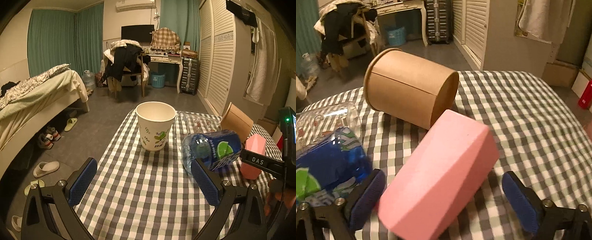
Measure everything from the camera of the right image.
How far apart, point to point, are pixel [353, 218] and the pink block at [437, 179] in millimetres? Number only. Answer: 55
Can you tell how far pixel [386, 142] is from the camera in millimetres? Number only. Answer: 166
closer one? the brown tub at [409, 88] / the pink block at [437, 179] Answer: pink block
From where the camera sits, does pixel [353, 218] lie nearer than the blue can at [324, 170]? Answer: Yep
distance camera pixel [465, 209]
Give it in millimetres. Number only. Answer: 112
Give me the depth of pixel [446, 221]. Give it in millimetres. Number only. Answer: 77
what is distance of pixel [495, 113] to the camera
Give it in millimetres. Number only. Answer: 193
